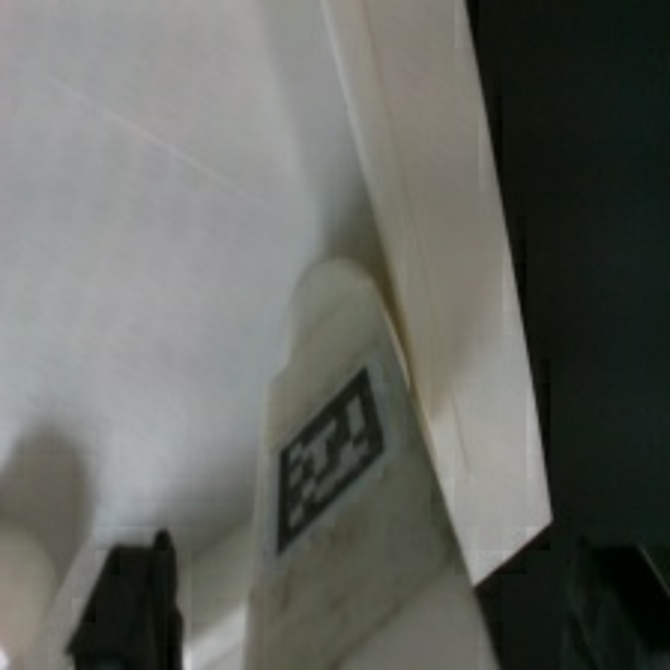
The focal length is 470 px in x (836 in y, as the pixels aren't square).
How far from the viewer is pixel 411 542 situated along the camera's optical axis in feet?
0.206

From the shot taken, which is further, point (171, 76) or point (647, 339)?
point (647, 339)

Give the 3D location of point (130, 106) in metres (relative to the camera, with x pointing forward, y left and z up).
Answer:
(0.126, 0.056, 0.033)

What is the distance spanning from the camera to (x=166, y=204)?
132 mm

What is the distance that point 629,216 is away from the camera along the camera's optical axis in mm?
149

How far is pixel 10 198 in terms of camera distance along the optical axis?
12.7cm

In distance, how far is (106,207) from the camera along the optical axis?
0.428 ft

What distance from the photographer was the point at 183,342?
0.460ft

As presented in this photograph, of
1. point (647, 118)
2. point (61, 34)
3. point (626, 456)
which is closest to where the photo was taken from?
point (61, 34)

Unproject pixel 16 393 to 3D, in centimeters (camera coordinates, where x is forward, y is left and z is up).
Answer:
(13.8, 9.4, -1.0)

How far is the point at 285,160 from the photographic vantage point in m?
0.133

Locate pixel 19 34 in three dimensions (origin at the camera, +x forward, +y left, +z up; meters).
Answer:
(0.120, 0.082, 0.042)

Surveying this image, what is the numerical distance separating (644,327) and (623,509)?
0.039 m

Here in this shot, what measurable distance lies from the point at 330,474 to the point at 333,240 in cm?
6.4

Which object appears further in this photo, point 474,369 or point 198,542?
point 198,542

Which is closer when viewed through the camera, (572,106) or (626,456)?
(572,106)

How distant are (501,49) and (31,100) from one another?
127mm

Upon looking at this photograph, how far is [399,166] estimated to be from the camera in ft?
0.363

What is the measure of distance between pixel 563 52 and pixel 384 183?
0.214ft

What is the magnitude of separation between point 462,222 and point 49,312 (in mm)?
114

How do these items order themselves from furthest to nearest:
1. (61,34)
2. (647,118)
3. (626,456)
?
(626,456) → (647,118) → (61,34)

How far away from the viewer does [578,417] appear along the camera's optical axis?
161mm

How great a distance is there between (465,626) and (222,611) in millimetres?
92
